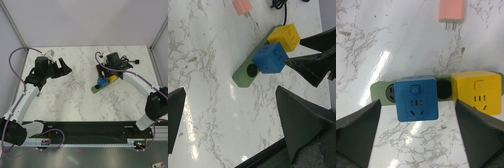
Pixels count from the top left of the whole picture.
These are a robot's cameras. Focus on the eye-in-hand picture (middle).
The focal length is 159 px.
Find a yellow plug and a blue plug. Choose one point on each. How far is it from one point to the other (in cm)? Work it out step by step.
Yellow plug: pixel (284, 37), depth ≈ 41.8 cm
Blue plug: pixel (270, 57), depth ≈ 38.0 cm
Gap across the image ≈ 7.5 cm
Depth gap = 41.8 − 38.0 = 3.8 cm
Total distance = √(gap across the image² + depth gap²) = √(7.5² + 3.8²) = 8.4 cm
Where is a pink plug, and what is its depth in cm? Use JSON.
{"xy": [242, 5], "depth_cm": 42.3}
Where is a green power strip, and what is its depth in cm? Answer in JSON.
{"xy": [246, 74], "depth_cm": 41.9}
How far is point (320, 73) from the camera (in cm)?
28.9
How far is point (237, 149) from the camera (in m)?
0.429
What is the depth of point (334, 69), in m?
0.258
